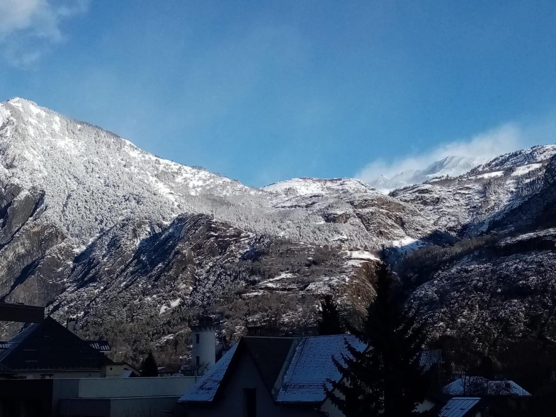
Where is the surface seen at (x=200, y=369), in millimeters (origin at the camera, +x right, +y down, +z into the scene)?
(-8081, 16786, 66688)

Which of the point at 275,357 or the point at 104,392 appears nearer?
the point at 275,357

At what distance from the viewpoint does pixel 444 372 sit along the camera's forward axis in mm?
64812

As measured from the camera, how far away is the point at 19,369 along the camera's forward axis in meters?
54.8

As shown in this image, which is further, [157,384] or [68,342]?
[68,342]

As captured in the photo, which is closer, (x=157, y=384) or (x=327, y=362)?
(x=327, y=362)

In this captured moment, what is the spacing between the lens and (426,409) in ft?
101

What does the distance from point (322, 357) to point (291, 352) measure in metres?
2.02

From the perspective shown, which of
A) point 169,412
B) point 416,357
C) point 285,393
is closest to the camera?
point 416,357

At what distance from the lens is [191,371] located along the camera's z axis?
228 feet

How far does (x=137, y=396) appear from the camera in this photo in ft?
128

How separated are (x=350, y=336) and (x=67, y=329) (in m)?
40.7

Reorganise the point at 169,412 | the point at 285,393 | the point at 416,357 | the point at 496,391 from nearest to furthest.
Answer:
the point at 416,357
the point at 285,393
the point at 169,412
the point at 496,391

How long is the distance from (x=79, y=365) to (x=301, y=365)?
34752mm

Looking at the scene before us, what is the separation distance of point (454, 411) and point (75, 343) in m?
39.9

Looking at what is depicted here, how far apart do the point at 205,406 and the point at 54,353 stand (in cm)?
3059

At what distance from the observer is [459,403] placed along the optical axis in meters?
33.5

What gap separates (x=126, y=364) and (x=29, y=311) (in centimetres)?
2272

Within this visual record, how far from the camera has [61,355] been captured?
192 ft

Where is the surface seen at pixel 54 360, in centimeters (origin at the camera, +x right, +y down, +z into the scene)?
(-2011, 1362, 5738)

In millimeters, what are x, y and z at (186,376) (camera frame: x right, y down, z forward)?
(-6669, 12272, 46656)

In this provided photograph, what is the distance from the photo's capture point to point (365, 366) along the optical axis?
24375 millimetres

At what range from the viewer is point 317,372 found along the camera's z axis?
29.4 metres
